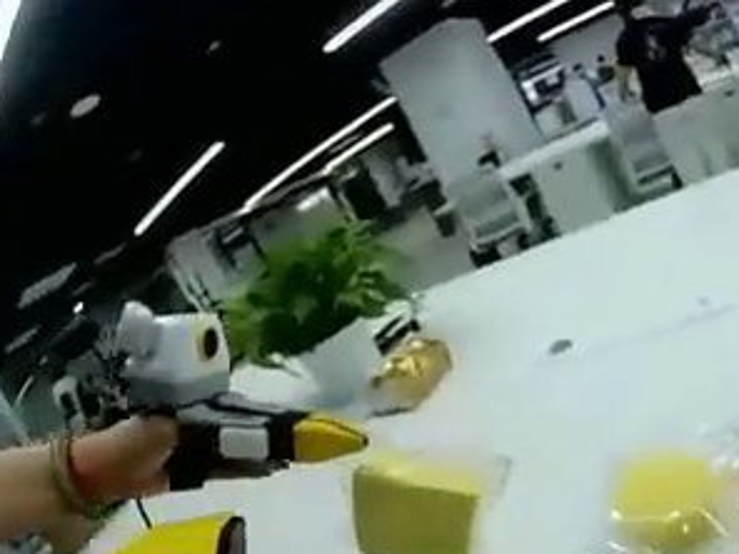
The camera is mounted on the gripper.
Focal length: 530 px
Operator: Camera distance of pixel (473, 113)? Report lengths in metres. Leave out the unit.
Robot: 5.62
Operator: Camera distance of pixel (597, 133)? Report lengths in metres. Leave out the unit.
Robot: 3.13
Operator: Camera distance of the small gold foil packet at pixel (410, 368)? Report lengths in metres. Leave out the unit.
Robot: 0.83
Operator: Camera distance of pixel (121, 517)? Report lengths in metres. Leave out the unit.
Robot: 1.20
